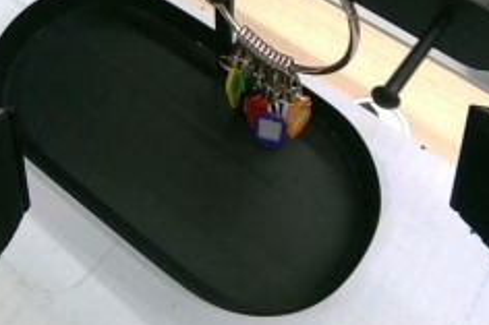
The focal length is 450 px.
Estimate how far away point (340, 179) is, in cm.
31.3
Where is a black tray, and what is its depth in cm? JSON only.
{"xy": [249, 218], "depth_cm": 30.5}
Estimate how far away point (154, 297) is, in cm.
28.8
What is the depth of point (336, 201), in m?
0.31
